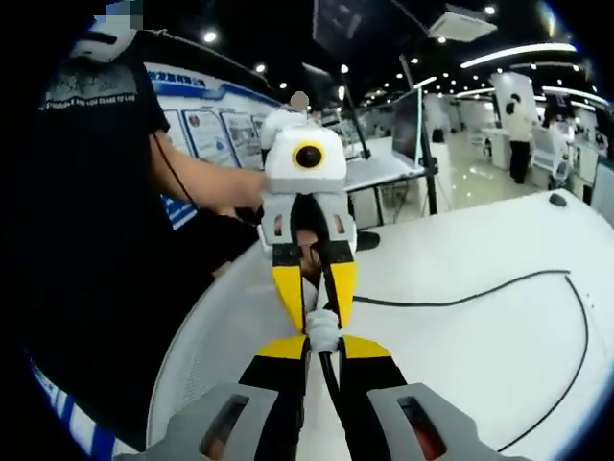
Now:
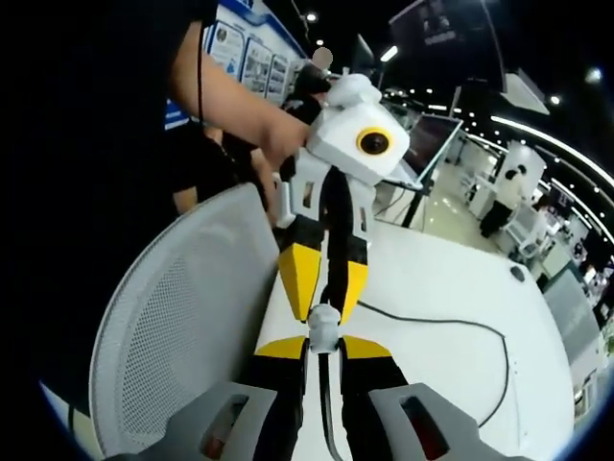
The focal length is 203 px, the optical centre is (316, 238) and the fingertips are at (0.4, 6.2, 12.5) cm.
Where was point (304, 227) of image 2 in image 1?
[279, 251]
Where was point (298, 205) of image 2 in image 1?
[271, 237]
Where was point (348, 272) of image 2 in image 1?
[333, 274]
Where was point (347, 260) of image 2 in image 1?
[330, 264]
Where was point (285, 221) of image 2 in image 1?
[267, 254]
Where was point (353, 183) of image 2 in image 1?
[321, 198]
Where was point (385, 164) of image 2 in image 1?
[332, 168]
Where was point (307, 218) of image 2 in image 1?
[281, 244]
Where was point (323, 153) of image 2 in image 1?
[279, 187]
